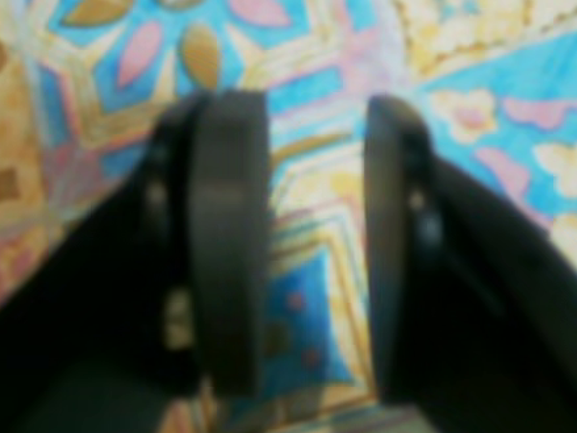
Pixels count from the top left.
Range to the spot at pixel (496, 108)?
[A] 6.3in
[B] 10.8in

A

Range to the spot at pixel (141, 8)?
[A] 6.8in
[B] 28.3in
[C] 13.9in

A

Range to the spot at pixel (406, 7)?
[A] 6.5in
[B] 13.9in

A

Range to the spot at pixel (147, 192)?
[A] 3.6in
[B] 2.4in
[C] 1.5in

A

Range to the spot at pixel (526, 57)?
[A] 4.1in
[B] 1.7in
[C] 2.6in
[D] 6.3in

D

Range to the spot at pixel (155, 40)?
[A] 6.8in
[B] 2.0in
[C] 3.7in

A

